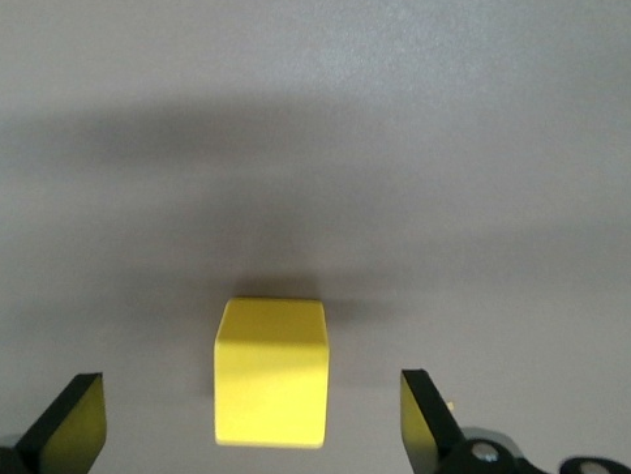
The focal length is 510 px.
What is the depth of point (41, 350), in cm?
26.4
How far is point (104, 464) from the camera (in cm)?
27.7
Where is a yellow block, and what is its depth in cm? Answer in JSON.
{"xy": [273, 344], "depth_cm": 21.4}
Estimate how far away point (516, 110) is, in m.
0.23
